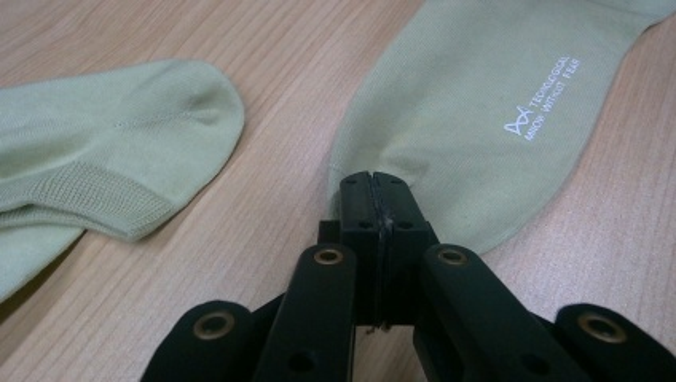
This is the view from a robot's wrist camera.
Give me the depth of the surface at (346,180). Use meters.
around 0.097 m

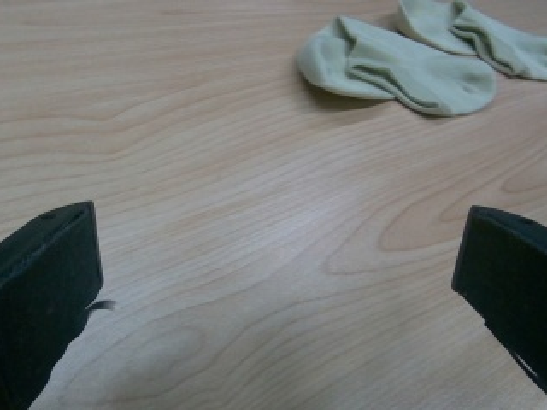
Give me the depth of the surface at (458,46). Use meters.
around 0.310 m

